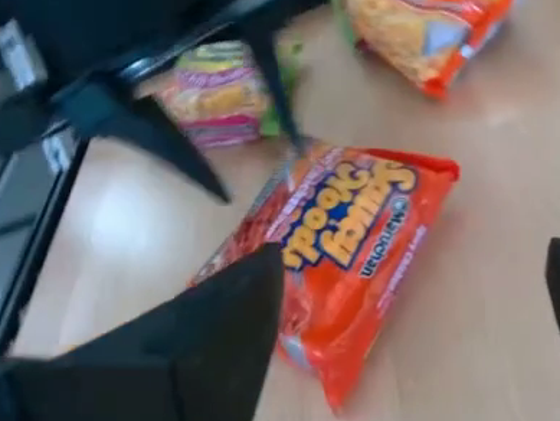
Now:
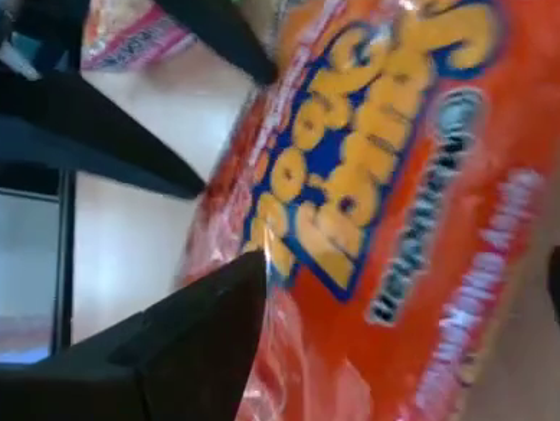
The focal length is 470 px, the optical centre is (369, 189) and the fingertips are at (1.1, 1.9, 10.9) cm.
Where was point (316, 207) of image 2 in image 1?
[333, 232]
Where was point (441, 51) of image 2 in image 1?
[394, 182]
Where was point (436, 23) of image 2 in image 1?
[392, 172]
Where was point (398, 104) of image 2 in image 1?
[374, 197]
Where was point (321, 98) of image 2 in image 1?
[335, 189]
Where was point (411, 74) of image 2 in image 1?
[381, 187]
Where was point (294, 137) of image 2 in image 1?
[318, 203]
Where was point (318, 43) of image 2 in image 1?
[329, 165]
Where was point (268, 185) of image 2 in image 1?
[302, 222]
